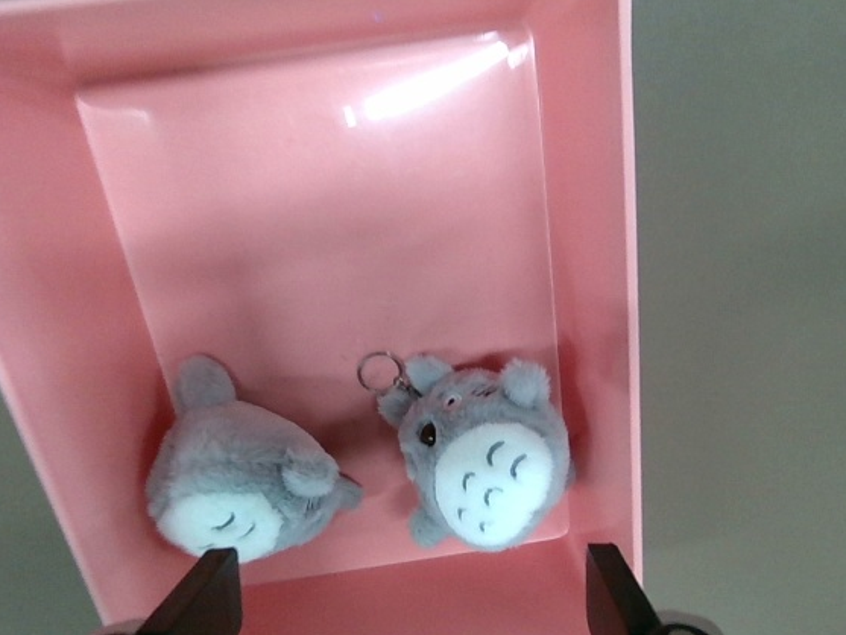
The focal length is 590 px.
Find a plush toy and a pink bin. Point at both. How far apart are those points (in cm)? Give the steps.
Plush toy: pixel (240, 479), depth ≈ 26.5 cm
Pink bin: pixel (287, 175), depth ≈ 29.0 cm
Gap across the image ≈ 14.5 cm
Depth gap = 29.0 - 26.5 = 2.5 cm
Straight-line distance = sqrt(gap across the image^2 + depth gap^2) = sqrt(14.5^2 + 2.5^2) = 14.7 cm
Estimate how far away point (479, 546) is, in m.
0.295
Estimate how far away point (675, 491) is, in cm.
37.0
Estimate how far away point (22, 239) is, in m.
0.232
